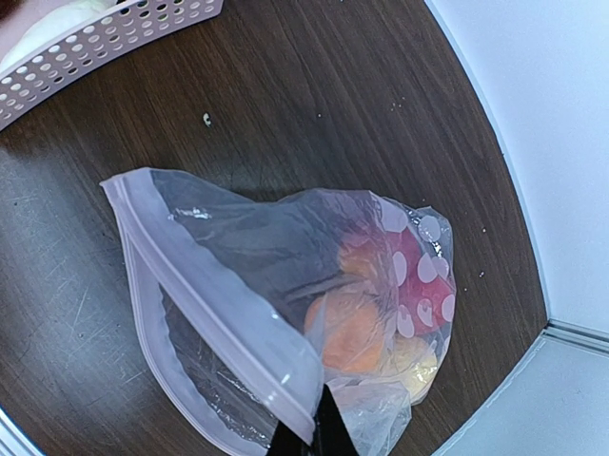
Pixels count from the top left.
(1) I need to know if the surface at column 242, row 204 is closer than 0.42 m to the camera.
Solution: yes
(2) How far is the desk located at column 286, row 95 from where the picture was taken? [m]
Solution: Close to 0.290 m.
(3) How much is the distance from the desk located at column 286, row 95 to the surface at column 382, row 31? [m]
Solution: Straight line: 0.153 m.
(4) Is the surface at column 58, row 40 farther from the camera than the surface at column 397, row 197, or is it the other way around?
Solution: Farther: the surface at column 397, row 197
